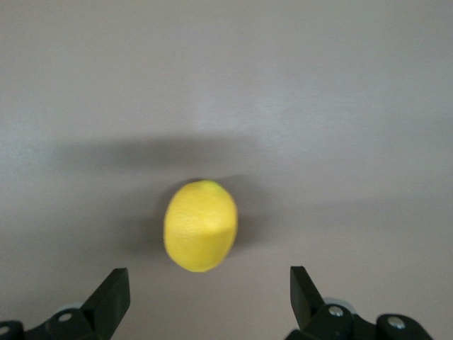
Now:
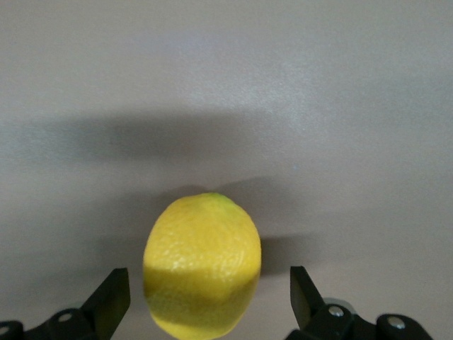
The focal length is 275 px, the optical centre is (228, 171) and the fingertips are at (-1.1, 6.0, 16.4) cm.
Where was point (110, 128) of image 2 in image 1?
[137, 145]
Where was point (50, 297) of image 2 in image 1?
[89, 261]
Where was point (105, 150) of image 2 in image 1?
[132, 159]
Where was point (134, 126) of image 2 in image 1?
[154, 144]
